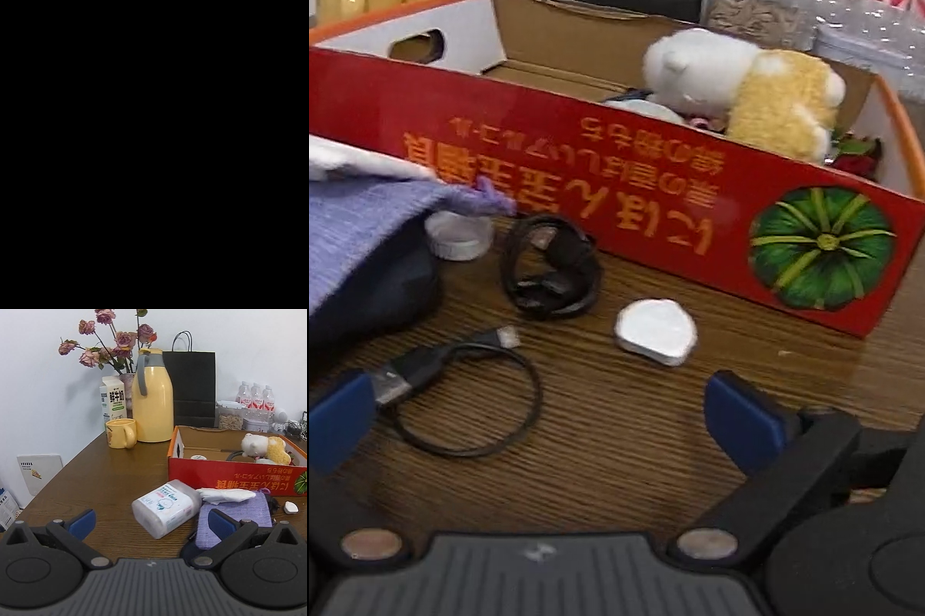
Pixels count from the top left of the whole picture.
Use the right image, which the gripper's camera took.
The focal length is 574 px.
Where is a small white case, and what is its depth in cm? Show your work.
Location: (658, 325)
Opposite edges: (617, 313), (696, 343)
Size in pixels = sqrt((696 - 617)^2 + (343 - 313)^2) = 85 px
True size: about 3.2 cm
Distance from the camera = focal length * true size / size in pixels = 574 * 3.2 / 85 = 21.6 cm
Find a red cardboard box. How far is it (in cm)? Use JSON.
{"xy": [603, 179], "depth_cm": 24.1}
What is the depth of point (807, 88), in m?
0.28
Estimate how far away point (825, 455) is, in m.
0.07
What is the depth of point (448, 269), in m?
0.25
